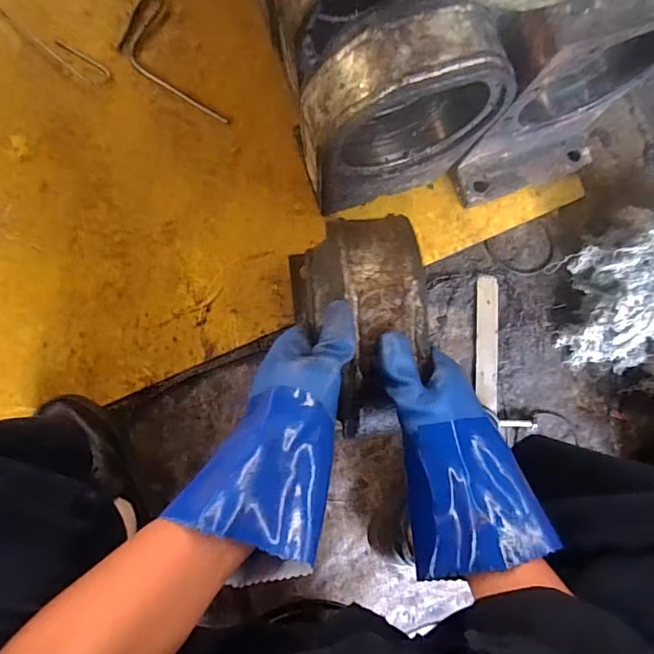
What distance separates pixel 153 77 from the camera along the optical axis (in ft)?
2.40

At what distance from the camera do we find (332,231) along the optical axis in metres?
0.45

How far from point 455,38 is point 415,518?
17.28 inches

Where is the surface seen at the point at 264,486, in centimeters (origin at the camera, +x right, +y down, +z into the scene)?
(-4.0, 10.5, 30.9)

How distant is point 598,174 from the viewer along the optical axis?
0.79 m

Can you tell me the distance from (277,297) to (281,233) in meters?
0.10

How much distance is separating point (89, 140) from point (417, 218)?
0.49 m

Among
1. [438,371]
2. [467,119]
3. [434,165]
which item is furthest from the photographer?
[434,165]

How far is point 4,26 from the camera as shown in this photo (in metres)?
0.72

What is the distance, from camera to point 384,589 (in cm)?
69.2

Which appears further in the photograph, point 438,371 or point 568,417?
point 568,417

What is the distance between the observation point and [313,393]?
36.1 centimetres

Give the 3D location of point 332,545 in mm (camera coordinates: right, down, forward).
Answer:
(9, 326, 694)

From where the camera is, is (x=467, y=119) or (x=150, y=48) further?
(x=150, y=48)

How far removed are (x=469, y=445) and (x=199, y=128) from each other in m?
0.61

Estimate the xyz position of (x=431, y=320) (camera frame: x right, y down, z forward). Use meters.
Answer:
(0.164, -0.009, 0.745)

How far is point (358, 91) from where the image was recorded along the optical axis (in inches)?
18.74

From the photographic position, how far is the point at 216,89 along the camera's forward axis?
2.453ft

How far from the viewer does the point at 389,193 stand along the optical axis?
744mm

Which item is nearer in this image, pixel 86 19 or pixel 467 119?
pixel 467 119

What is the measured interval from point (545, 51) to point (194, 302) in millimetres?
528

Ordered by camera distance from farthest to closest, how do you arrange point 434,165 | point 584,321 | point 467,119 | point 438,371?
point 584,321 → point 434,165 → point 467,119 → point 438,371

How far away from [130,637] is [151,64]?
29.46 inches
